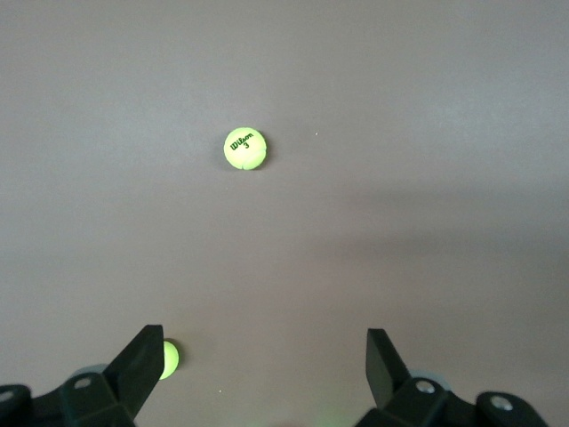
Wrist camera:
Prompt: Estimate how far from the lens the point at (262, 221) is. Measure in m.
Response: Estimated at 0.622 m.

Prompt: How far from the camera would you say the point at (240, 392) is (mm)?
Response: Its depth is about 682 mm.

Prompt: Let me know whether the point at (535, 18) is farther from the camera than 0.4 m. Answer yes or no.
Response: yes

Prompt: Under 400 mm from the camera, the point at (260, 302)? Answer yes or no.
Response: no

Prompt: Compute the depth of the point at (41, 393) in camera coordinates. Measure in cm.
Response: It's roughly 68.8 cm from the lens.

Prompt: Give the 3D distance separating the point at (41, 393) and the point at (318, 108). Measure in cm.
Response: It comes to 77.6 cm.

